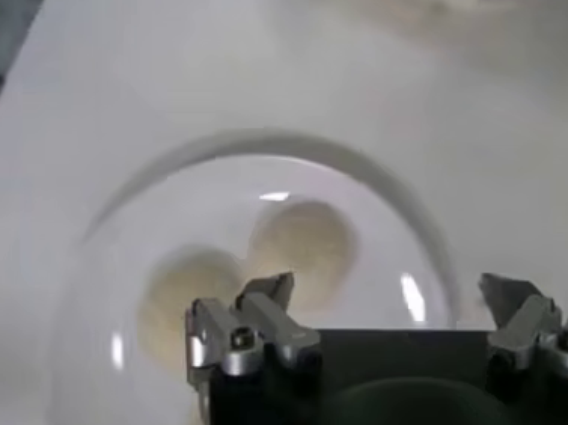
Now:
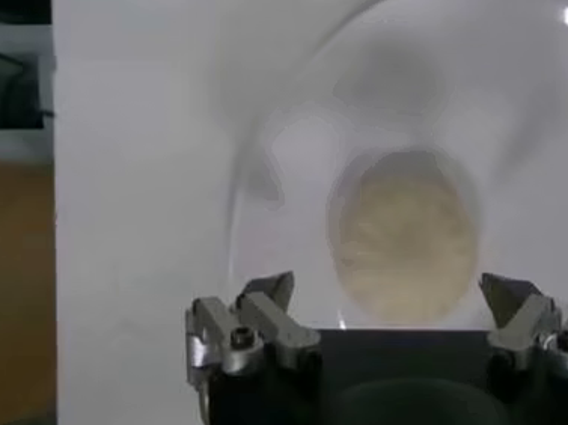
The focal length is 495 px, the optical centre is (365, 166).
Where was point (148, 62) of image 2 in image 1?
[75, 110]
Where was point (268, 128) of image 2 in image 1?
[144, 190]
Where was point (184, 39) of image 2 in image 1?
[109, 104]
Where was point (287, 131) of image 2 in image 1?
[156, 197]
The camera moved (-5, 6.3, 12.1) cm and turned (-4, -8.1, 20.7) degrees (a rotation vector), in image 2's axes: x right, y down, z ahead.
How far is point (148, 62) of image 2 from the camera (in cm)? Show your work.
In image 1: (75, 110)
Lens distortion: small
Without the rotation = (75, 110) rotated by (4, 8.1, -20.7) degrees = (154, 168)
Parallax in y = 168 - 62 = 106 px
Pixels from centre = 168 - 166 = 2 px
Depth = (focal length · move down - pixels from centre · move ahead) / parallax = (495 · 6.3 - 2 · 12.1) / 106 = (3118.5 - 24.2) / 106 = 3094.3 / 106 = 29.2 cm
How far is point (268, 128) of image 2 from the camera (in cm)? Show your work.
In image 1: (144, 190)
Lens distortion: small
Without the rotation = (144, 190) rotated by (4, 8.1, -20.7) degrees = (238, 216)
Parallax in y = 216 - 128 = 88 px
Pixels from centre = 216 - 166 = 50 px
Depth = (focal length · move down - pixels from centre · move ahead) / parallax = (495 · 6.3 - 50 · 12.1) / 88 = (3118.5 - 605) / 88 = 2513.5 / 88 = 28.6 cm
